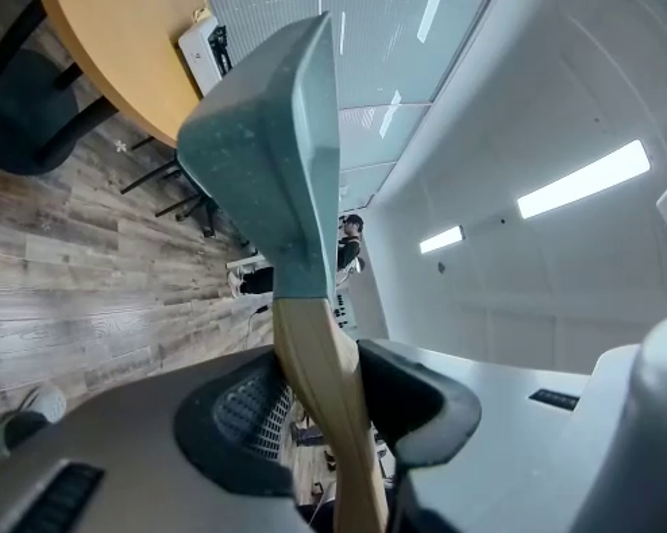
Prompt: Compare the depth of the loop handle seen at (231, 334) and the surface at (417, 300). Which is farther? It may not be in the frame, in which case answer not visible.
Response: not visible

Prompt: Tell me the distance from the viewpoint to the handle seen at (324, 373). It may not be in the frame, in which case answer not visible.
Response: 0.08 m, roughly.

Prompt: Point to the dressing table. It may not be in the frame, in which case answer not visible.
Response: not visible

